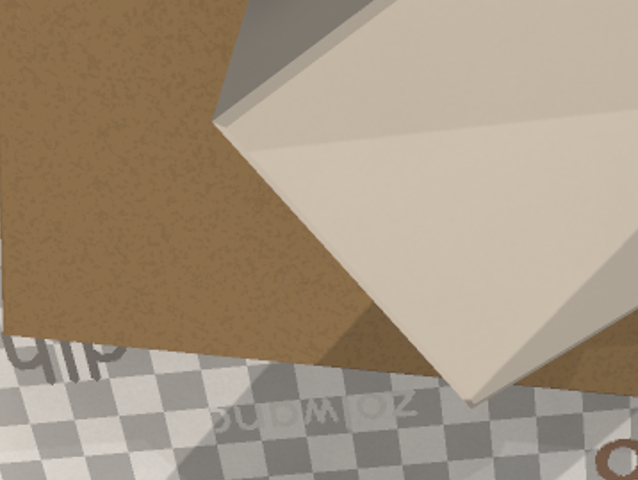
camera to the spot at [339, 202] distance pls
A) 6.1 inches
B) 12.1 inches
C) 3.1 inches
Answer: A
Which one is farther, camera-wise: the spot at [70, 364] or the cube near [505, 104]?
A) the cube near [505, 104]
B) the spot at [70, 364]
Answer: B
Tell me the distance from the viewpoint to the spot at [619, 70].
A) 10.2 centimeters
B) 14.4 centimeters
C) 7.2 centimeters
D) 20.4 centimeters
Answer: B
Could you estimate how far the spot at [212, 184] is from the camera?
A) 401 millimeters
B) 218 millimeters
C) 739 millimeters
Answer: B
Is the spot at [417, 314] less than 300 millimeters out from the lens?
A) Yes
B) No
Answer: A
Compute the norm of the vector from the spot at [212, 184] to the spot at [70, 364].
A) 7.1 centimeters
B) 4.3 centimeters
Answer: A
